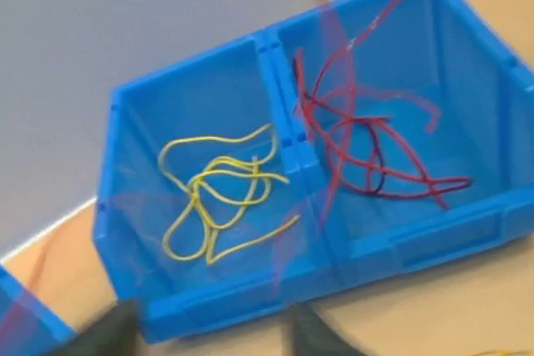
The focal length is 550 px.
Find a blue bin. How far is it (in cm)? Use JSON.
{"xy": [222, 92], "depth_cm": 50.9}
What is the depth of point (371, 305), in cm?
39.5
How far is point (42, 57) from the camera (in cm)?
51.1
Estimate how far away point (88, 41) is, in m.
0.523
